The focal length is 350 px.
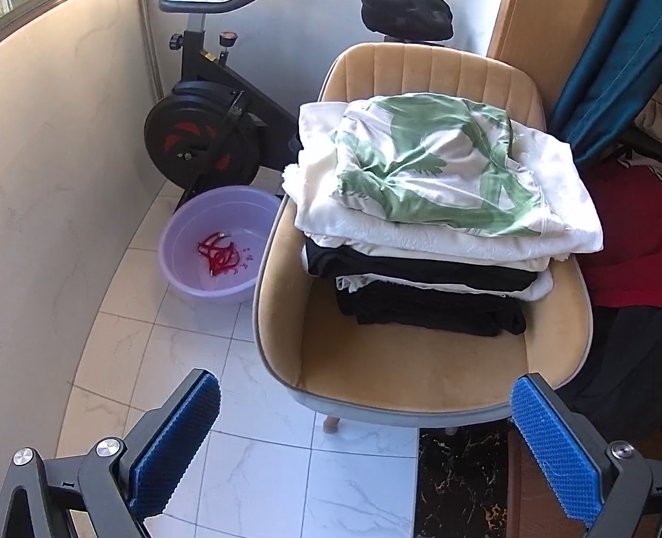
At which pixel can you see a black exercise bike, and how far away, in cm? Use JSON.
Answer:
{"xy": [214, 124], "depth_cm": 112.4}

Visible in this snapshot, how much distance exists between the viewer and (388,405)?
591mm

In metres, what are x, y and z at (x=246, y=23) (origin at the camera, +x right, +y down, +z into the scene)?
(-0.354, -0.955, 1.106)

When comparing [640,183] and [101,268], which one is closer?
[640,183]

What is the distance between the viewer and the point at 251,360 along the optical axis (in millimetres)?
1125

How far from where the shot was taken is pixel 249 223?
4.474 ft

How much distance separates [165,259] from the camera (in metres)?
1.164

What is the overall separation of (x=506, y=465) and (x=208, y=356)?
1050 mm

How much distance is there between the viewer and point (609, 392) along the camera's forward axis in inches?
18.20

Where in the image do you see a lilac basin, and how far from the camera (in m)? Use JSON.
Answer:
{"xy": [217, 244], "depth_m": 1.381}

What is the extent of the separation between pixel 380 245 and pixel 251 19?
3.827 ft

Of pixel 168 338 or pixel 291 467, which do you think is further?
pixel 168 338

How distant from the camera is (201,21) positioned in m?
0.844

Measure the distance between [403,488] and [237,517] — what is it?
511mm

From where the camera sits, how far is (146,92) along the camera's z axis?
4.264 ft

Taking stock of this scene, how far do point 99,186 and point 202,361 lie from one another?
799mm

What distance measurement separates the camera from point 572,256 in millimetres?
536

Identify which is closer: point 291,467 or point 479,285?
point 479,285

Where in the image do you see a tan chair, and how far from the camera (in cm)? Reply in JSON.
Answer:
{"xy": [420, 363], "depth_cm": 63.2}

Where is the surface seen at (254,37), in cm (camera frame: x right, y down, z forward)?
(-32.6, -91.2, 115.6)
